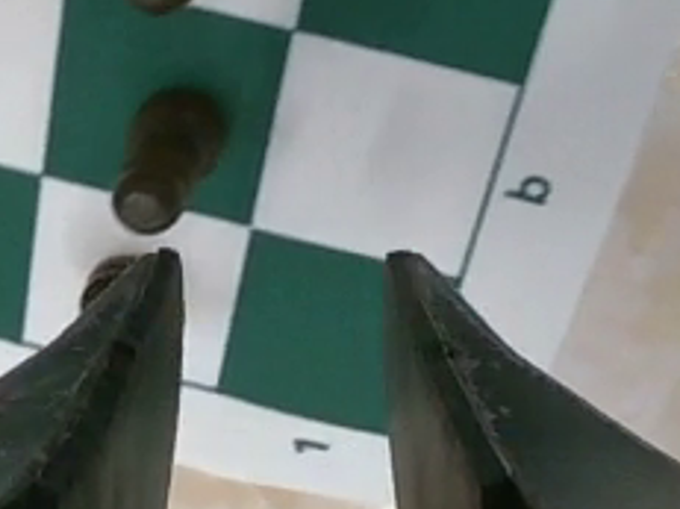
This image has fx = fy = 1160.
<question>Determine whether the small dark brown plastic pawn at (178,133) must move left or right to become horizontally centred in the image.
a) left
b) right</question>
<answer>b</answer>
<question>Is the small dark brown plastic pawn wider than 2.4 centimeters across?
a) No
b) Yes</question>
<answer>a</answer>
